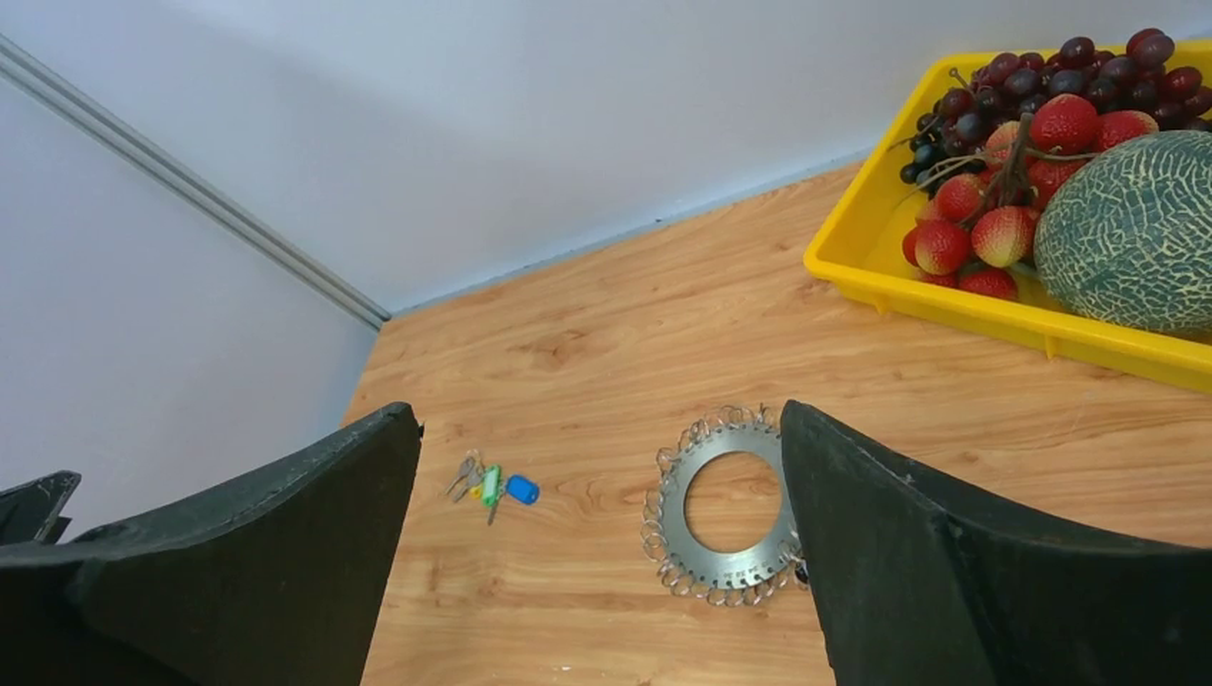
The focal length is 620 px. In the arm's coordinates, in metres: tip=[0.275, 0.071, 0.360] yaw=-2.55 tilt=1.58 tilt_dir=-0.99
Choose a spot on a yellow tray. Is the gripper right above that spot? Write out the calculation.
Yellow tray: at (1159, 350)
Where the gripper would land: (909, 682)
Gap right in the picture ~ 0.188 m
Gap up in the picture ~ 0.131 m
Picture right, in the arm's axes = (cos(yaw), sin(yaw)) = (cos(-2.55), sin(-2.55)) = (-0.830, -0.558)
Picture up, in the arm's axes = (-sin(yaw), cos(yaw)) = (0.558, -0.830)
Move = gap right * picture right + gap up * picture up = 0.188 * (-0.830, -0.558) + 0.131 * (0.558, -0.830) = (-0.083, -0.214) m
Target = tip + move = (0.275, 0.071) + (-0.083, -0.214) = (0.192, -0.143) m
Length of the move = sqrt((-0.083)**2 + (-0.214)**2) = 0.230 m
Lined up (within 0.02 m)? 0.230 >= 0.02, so no
